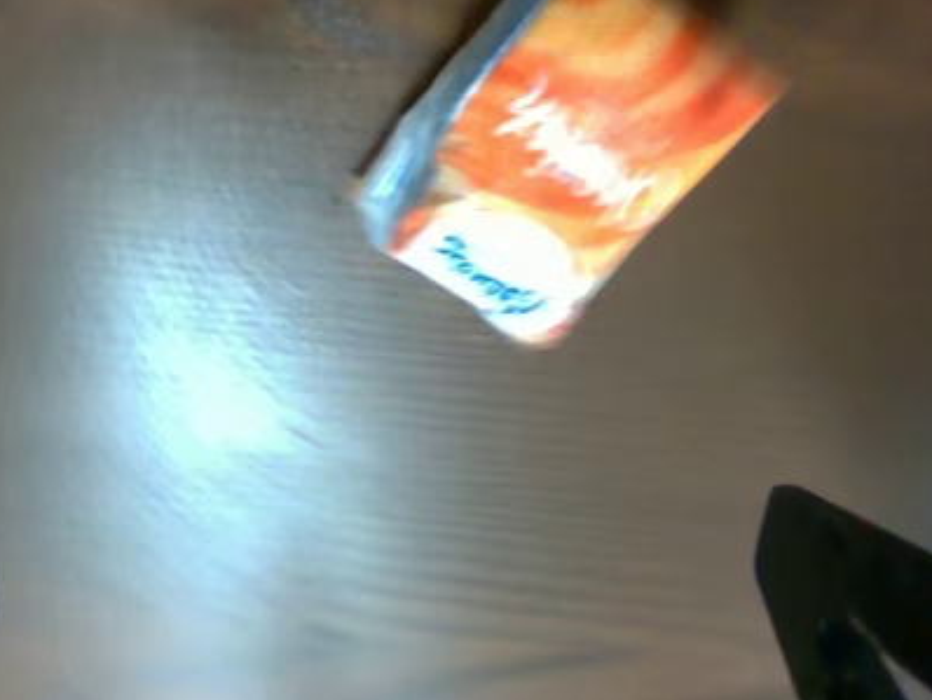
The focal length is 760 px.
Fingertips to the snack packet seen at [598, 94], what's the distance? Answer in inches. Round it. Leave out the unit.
4
